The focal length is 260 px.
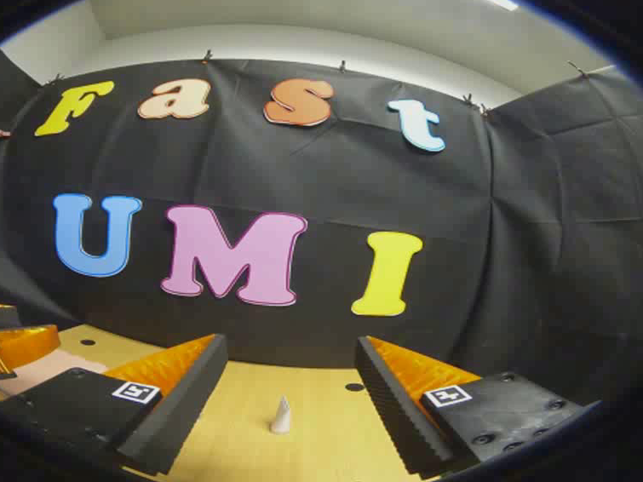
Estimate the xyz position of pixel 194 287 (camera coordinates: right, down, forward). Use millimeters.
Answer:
(-344, 143, 634)

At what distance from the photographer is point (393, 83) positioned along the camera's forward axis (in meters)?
0.701

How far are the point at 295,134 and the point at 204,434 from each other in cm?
89.8

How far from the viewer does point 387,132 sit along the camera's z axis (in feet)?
2.266

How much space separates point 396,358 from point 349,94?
817 millimetres

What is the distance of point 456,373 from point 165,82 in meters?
1.029

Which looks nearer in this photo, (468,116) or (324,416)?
(324,416)

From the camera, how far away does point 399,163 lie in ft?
2.295

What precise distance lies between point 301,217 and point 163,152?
47.0 cm

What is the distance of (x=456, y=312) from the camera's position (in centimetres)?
74.9

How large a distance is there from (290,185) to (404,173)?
1.090ft

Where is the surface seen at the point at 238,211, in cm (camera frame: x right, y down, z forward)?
(-21.1, -8.8, 64.1)

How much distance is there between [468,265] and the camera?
0.748 meters

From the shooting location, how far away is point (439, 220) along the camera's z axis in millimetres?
725

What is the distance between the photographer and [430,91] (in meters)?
0.722

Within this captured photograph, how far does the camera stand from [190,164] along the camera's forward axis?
2.044 feet

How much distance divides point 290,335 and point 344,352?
178 mm

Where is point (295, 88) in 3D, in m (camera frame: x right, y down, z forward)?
(-0.060, -0.536, 0.655)

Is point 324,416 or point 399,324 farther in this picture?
point 399,324

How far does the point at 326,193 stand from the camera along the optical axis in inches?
26.44
